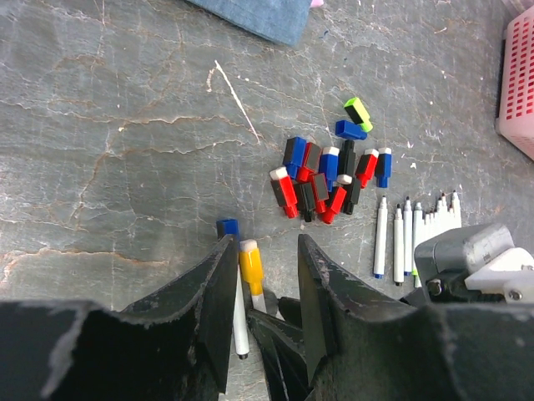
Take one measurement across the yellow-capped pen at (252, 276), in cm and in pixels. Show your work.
True size ≈ 1.5 cm
Endpoints: (243, 278), (263, 274)
Size in the image = √((263 - 243)² + (278 - 274)²) = 20 px
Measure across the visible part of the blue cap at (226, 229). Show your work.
True size ≈ 1.5 cm
Endpoints: (217, 229), (238, 229)
Size in the image = 238 - 217 = 21 px
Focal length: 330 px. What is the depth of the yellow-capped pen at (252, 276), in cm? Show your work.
Distance from the camera = focal length × true size / size in the image = 330 × 1.5 / 20 = 24.8 cm
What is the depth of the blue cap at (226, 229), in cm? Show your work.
Distance from the camera = focal length × true size / size in the image = 330 × 1.5 / 21 = 23.6 cm
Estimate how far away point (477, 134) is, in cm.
46.9
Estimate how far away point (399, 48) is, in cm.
36.6
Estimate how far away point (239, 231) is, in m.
0.248
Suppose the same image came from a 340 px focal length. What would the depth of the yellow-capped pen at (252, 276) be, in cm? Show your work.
Distance from the camera = focal length × true size / size in the image = 340 × 1.5 / 20 = 25.5 cm
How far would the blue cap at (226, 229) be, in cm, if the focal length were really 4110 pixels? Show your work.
Distance from the camera = focal length × true size / size in the image = 4110 × 1.5 / 21 = 293.6 cm
